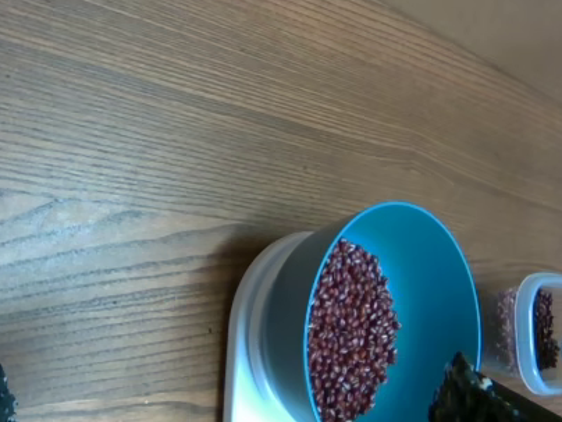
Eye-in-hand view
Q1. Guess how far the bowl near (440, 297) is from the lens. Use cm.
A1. 35

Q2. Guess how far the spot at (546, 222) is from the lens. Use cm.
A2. 67

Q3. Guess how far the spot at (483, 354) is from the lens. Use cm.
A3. 50

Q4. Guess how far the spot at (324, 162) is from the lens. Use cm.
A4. 41

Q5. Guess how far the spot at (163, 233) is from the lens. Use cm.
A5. 30

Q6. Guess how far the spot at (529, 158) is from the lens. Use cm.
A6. 67

